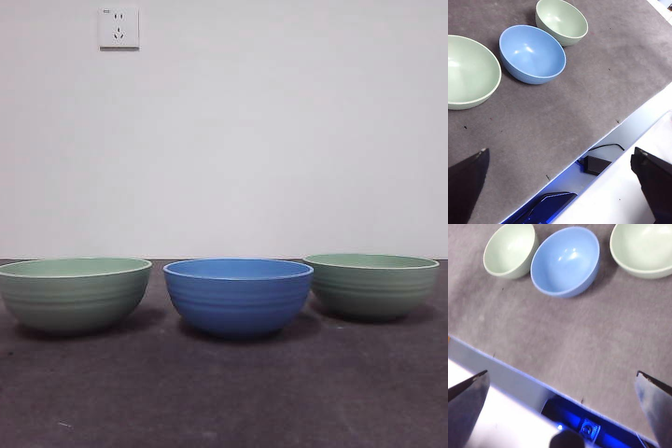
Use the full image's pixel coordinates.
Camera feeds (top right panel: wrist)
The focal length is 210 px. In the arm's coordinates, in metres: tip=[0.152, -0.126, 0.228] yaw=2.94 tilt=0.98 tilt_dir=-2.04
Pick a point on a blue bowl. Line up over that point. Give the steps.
Blue bowl: pixel (531, 53)
Where the gripper would land: (505, 210)
Error right in the picture ≈ 0.010 m
Error up in the picture ≈ 0.321 m
Picture right, in the arm's axes = (cos(yaw), sin(yaw)) = (cos(2.94), sin(2.94)) = (-0.980, 0.200)
Picture up, in the arm's axes = (-sin(yaw), cos(yaw)) = (-0.200, -0.980)
Move = error right × picture right + error up × picture up = 0.010 × (-0.980, 0.200) + 0.321 × (-0.200, -0.980) = (-0.074, -0.313) m
New position = tip + move = (0.152, -0.126) + (-0.074, -0.313) = (0.078, -0.439) m
Length of the move = √((-0.074)² + (-0.313)²) = 0.322 m
Lined up before the move (within 0.02 m)? 0.322 ≥ 0.02, so no
